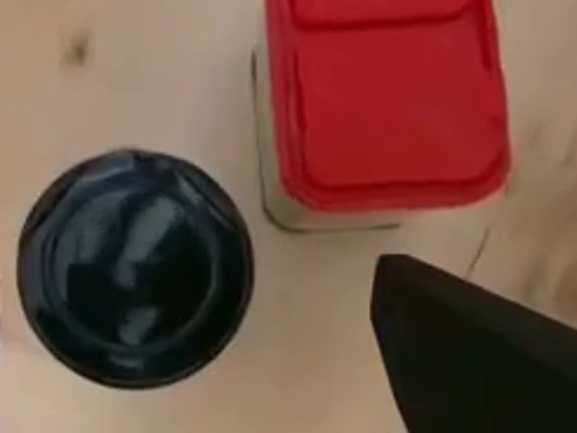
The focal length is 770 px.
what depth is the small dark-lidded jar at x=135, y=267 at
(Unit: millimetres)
136

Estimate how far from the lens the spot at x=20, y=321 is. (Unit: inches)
9.3

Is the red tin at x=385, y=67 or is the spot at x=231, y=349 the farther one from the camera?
spot at x=231, y=349

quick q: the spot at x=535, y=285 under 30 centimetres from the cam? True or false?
True

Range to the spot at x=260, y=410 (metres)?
0.240

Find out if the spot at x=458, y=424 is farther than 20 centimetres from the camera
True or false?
False

